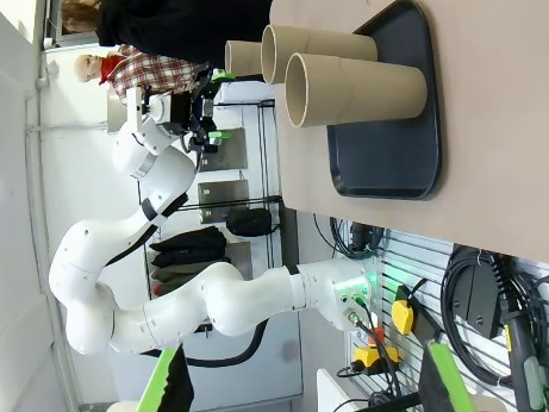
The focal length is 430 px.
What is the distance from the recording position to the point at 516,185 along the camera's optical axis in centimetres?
36.5

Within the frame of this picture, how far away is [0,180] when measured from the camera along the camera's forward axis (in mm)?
3083

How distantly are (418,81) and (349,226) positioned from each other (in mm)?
602

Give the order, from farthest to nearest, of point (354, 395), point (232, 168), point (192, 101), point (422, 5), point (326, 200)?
point (232, 168)
point (354, 395)
point (326, 200)
point (192, 101)
point (422, 5)

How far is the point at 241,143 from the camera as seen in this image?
4.557 meters

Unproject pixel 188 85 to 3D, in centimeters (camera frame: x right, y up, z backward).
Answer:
(-47.5, 67.2, -230.0)

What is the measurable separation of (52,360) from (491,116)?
4.520 meters

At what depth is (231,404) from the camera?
4.107m

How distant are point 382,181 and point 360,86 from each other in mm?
204

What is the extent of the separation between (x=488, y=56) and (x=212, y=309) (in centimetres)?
76.2

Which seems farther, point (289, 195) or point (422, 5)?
point (289, 195)

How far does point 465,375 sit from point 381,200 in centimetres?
35.1

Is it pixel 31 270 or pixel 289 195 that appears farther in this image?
pixel 31 270

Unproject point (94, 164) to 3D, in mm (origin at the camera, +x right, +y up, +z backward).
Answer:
(-1858, 444, -4196)

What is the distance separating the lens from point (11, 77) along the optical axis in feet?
10.705

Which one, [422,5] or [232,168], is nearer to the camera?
[422,5]

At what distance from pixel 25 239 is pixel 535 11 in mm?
4148

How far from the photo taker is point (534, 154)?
33.8cm

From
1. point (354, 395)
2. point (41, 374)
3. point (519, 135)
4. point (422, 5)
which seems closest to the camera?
point (519, 135)

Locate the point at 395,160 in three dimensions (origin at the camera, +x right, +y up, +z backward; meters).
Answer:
(0.169, 0.066, -0.585)

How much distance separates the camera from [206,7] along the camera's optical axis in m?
1.790

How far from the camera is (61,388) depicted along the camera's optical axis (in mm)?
3839

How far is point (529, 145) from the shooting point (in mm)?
342
